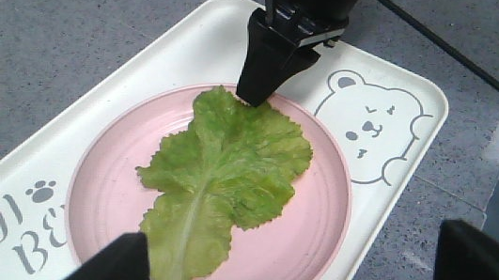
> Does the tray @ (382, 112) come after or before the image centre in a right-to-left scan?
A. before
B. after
A
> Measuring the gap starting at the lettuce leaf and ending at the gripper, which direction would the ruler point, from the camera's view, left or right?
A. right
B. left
A
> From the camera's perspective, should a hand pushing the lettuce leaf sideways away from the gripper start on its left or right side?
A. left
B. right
B
